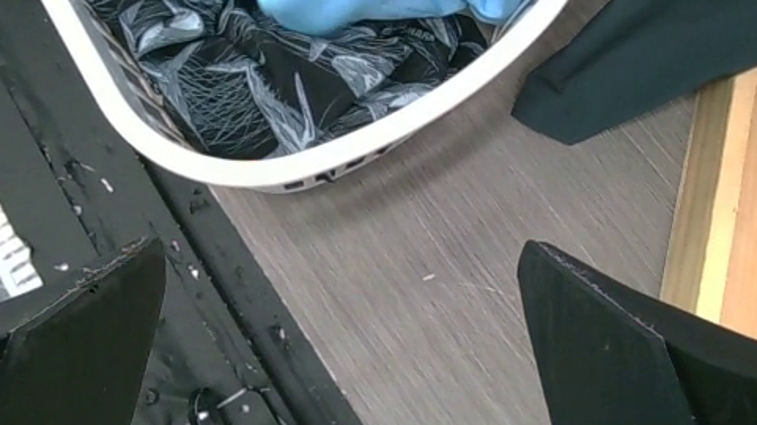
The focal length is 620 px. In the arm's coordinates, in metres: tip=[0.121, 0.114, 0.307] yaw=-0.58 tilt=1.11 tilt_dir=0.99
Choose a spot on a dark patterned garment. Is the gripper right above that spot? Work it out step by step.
Dark patterned garment: pixel (255, 90)
Going straight down, the gripper lands at: (343, 302)
Error right in the image: about -0.051 m
Error up in the image: about 0.115 m
Image right, in the arm's axes = (cos(yaw), sin(yaw)) = (cos(-0.58), sin(-0.58)) = (0.836, -0.548)
Image up, in the arm's axes = (-sin(yaw), cos(yaw)) = (0.548, 0.836)
Move = error right * image right + error up * image up = -0.051 * (0.836, -0.548) + 0.115 * (0.548, 0.836) = (0.020, 0.124) m
Target = tip + move = (0.121, 0.114) + (0.020, 0.124) = (0.141, 0.238) m
Distance to move = sqrt(0.020^2 + 0.124^2) = 0.126 m
Lined up (within 0.02 m)? 0.126 >= 0.02, so no
